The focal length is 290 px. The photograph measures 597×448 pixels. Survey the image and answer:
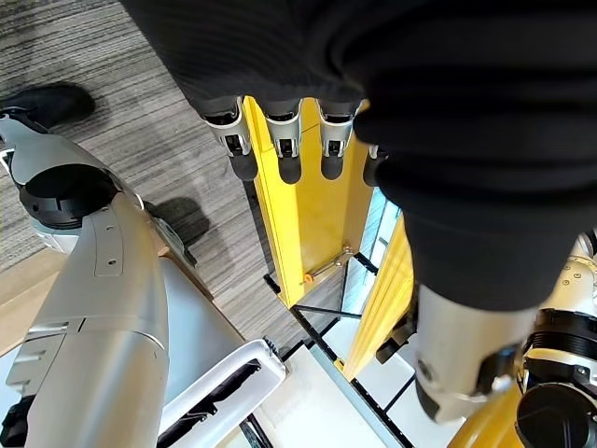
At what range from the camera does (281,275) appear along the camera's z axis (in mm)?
1017

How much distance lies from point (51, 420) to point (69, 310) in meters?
0.074

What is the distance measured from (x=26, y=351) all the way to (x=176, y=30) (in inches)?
8.64

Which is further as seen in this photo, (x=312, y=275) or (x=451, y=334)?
(x=312, y=275)

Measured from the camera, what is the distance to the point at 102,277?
22.9 cm

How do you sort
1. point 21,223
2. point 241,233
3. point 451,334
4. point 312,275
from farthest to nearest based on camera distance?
point 312,275, point 241,233, point 21,223, point 451,334

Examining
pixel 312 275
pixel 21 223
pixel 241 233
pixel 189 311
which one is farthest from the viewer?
pixel 312 275

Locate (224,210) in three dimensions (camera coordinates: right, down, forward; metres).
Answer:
(-0.254, -0.097, 0.921)

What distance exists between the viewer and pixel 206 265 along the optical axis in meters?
1.024

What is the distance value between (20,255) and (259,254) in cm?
71.0

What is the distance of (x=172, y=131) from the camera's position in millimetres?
683

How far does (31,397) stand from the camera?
162mm

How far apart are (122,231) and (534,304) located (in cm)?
30.6

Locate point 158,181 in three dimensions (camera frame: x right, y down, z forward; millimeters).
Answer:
(-366, -149, 732)

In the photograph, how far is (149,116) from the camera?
63.7cm

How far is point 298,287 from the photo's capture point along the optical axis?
1.177 metres

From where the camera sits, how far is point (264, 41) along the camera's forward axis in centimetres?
6.3

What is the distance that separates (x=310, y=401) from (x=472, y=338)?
2.268m

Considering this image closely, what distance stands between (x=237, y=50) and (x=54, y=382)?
206 mm

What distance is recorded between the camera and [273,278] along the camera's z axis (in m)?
1.378

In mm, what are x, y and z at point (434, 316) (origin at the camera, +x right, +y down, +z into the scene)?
(33, 19, 75)

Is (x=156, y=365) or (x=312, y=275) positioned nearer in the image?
(x=156, y=365)
